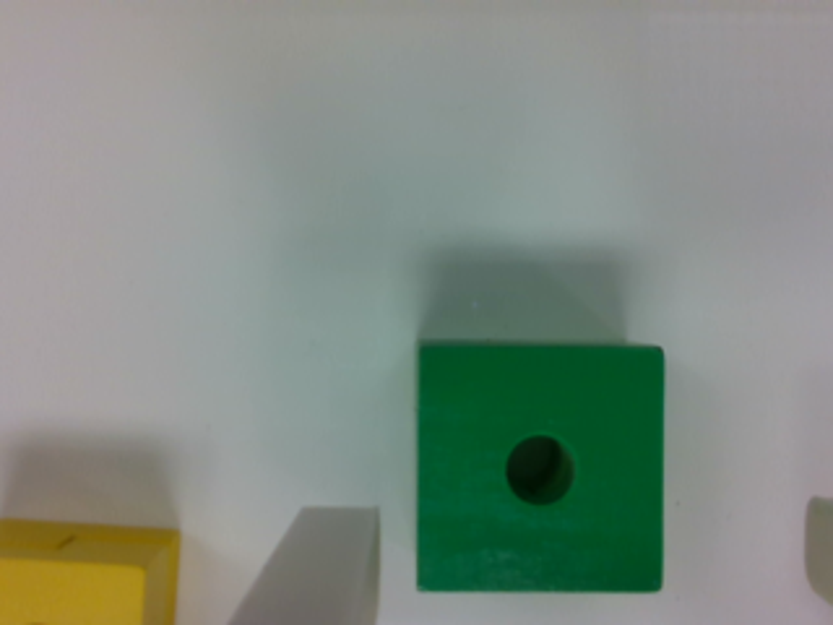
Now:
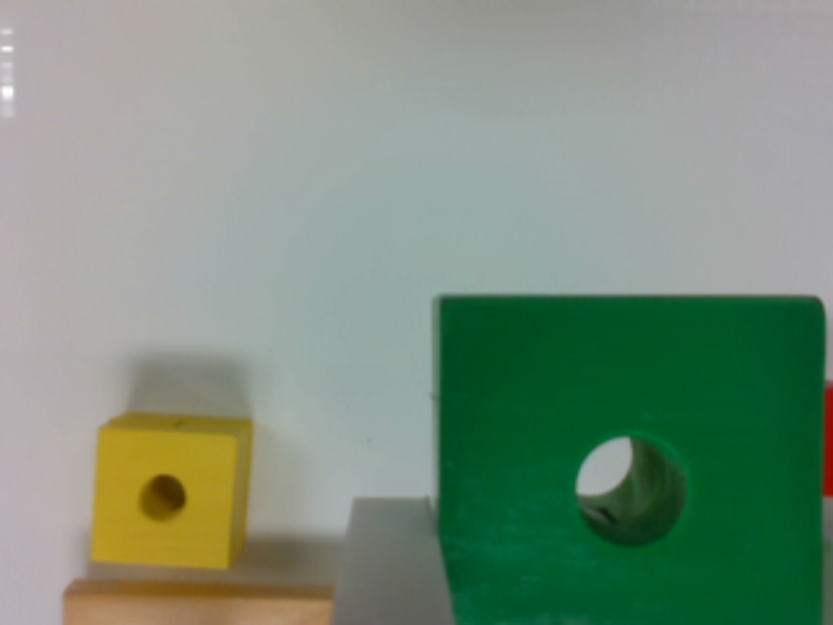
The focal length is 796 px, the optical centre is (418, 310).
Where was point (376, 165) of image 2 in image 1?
[360, 164]
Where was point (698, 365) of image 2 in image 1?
moved
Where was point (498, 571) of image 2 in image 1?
moved
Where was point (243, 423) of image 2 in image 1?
[165, 537]
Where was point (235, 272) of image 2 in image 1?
[157, 317]
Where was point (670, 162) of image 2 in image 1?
[780, 160]
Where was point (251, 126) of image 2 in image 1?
[180, 108]
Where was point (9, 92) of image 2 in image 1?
out of view
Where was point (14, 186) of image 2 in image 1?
out of view
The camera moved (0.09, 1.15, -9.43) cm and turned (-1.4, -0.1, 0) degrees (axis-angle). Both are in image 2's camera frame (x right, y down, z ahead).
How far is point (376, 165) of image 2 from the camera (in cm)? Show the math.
Same point in image 1: (360, 164)
Lens distortion: small
Corrected for the turn = (360, 164) rotated by (1.4, 0.1, 0) degrees = (361, 144)
Parallax in y = 144 - 165 = -21 px
Pixels from centre = 144 - 310 = -166 px
Depth = (focal length * move down - pixels from centre * move ahead) / parallax = (796 * 1.15 - (-166) * (-9.43)) / (-21) = (915.4 - 1565.38) / (-21) = -649.98 / (-21) = 31.0 cm
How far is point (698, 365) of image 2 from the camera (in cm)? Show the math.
Same point in image 1: it moved, so can't triangulate
Depth by eye: about 10.7 cm
